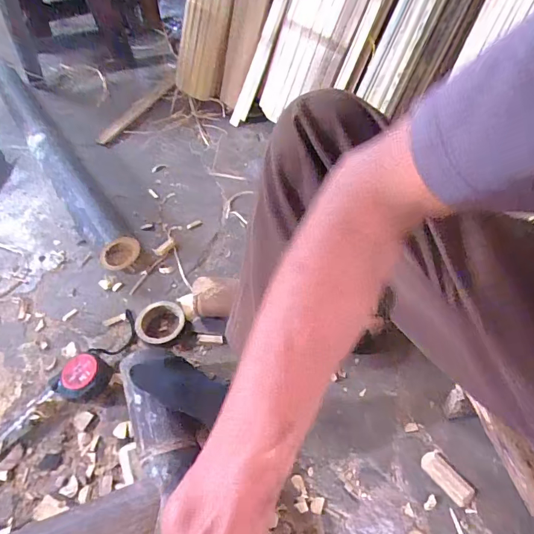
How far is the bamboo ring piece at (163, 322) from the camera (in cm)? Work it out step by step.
Edges: (134, 322), (185, 322)
Physical span ≈ 8.9 cm
Span in pixels = 185 − 134 = 51 px
Focal length ≈ 420 px
Depth = focal length × physical span ÷ span in pixels = 420 × 8.9 ÷ 51 = 73.3 cm
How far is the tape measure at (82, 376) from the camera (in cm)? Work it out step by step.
Edges: (100, 357), (63, 398)
Physical span ≈ 8.8 cm
Span in pixels = √((100 − 63)² + (398 − 357)²) = 55 px
Depth = focal length × physical span ÷ span in pixels = 420 × 8.8 ÷ 55 = 67.2 cm
